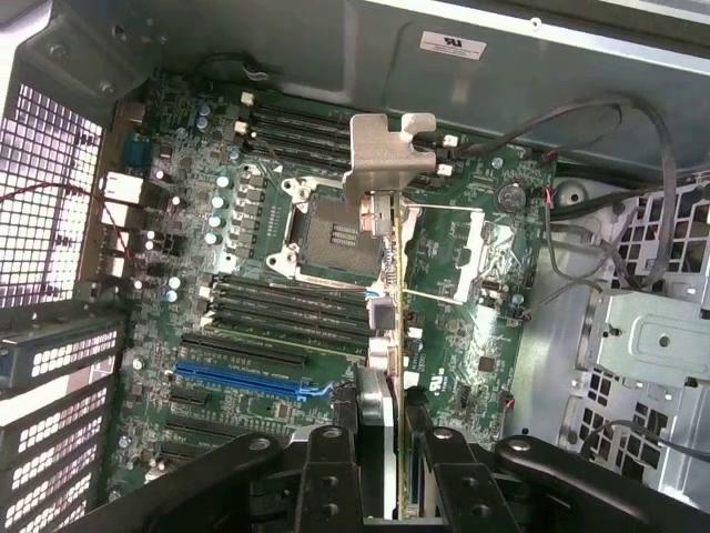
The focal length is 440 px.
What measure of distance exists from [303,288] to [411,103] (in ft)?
0.479

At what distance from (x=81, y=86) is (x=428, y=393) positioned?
29.1 cm

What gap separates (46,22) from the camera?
18.0 cm

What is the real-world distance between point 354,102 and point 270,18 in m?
0.096

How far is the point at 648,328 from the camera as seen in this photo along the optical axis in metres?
0.243

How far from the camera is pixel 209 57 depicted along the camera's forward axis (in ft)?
0.922

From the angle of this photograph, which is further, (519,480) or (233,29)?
(233,29)

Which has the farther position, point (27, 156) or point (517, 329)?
point (517, 329)

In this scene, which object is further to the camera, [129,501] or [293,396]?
[293,396]

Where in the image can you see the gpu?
(388, 154)

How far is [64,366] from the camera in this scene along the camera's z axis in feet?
0.817

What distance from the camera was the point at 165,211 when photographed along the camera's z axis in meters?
0.313

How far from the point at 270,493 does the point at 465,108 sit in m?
0.256

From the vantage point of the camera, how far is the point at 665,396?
0.843 ft

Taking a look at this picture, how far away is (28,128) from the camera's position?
214 millimetres

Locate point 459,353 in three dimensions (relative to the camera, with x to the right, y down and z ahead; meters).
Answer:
(0.078, 0.060, 0.321)

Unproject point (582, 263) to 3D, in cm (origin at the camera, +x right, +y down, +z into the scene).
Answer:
(17.7, -0.6, 33.6)

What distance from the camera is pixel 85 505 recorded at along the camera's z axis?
0.306m

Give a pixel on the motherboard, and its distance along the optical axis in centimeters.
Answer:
(255, 333), 31.5 centimeters
